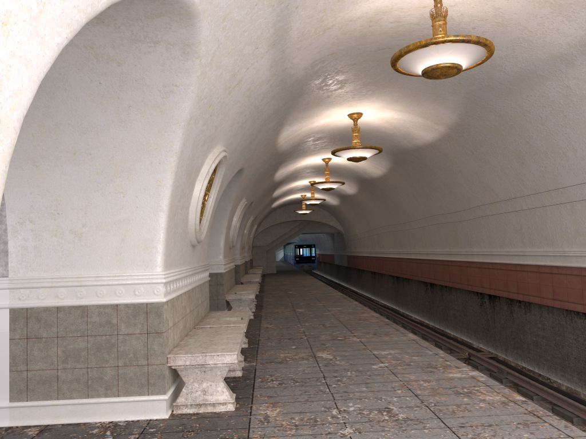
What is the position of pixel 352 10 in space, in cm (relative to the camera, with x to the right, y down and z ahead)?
(63, -219, 531)

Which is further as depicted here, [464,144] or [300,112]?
[464,144]

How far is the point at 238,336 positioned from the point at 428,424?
213cm

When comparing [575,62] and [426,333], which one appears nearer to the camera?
[575,62]

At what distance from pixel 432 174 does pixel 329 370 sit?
7472mm

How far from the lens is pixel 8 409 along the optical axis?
423 centimetres

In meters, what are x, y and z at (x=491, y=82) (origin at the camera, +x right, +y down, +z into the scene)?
(2.82, -1.94, 7.19)

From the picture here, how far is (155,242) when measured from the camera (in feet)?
14.4

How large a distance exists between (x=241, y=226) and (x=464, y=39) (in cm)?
1215

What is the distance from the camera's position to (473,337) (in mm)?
11971

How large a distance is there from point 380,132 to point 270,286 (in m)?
9.83

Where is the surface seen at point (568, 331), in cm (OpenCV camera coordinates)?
(442, 181, 815)

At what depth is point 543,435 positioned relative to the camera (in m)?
3.60

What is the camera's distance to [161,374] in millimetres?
4309

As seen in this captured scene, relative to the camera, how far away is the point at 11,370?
13.9 feet

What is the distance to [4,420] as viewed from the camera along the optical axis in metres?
4.22

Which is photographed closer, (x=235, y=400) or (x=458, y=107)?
(x=235, y=400)

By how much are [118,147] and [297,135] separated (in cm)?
662

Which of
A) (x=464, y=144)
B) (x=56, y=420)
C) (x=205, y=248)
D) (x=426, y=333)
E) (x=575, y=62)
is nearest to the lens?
(x=56, y=420)

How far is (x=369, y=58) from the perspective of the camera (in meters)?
7.01

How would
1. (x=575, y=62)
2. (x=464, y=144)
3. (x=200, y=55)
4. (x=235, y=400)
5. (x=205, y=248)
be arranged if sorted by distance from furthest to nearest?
(x=464, y=144) > (x=205, y=248) > (x=575, y=62) > (x=235, y=400) > (x=200, y=55)

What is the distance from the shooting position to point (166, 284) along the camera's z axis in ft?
14.7

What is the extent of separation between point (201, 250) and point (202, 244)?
0.12 metres
